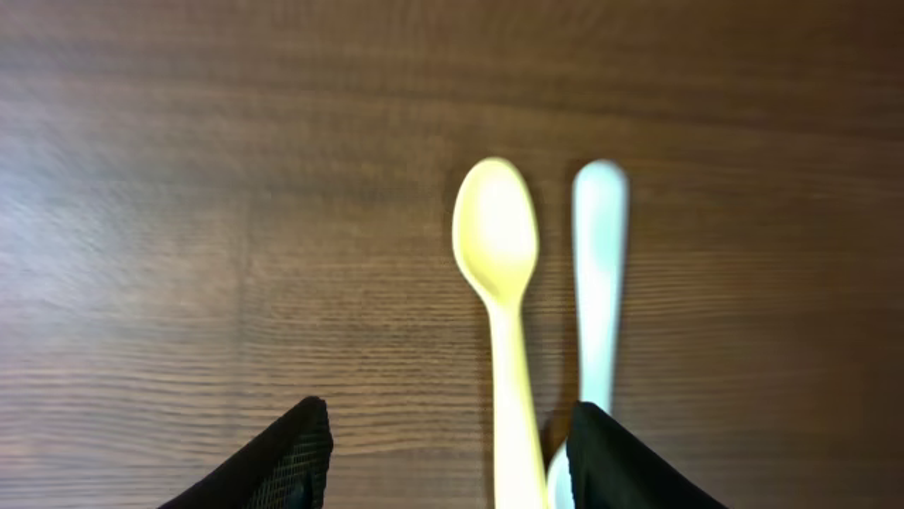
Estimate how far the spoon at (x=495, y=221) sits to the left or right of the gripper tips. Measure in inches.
0.7 inches right.
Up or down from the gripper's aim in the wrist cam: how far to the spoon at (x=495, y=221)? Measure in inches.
0.4 inches up.
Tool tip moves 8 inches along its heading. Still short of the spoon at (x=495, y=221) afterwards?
No.
